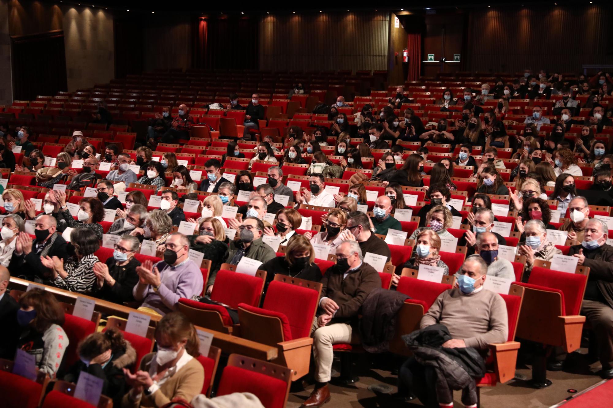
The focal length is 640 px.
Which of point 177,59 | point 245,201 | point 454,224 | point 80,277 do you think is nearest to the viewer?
point 80,277

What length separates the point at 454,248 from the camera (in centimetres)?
515

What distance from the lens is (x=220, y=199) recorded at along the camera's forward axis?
257 inches

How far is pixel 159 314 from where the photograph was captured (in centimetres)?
424

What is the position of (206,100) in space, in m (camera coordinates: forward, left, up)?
(14.73, 2.30, 2.39)

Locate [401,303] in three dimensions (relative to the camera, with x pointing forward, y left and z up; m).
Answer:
(3.95, -0.59, -0.62)

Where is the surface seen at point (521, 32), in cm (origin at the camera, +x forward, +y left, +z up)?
(1825, -615, 491)

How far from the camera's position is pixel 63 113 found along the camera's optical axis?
14.1m

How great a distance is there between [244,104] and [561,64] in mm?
9360

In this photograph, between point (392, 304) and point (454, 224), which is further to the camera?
point (454, 224)

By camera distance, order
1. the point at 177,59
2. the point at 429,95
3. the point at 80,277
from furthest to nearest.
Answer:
the point at 177,59 → the point at 429,95 → the point at 80,277

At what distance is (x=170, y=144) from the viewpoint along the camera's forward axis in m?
10.9

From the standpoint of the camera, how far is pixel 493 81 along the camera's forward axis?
49.9 ft

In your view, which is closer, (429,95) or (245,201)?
(245,201)

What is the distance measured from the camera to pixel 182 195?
7535 millimetres

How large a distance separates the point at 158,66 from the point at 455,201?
56.1 feet

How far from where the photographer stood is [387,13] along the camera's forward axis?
1916cm

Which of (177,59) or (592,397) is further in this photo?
(177,59)

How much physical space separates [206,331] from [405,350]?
51.9 inches

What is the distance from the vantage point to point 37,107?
601 inches

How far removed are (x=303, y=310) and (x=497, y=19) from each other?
1671cm

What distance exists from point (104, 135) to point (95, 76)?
896cm

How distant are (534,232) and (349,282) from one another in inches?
63.7
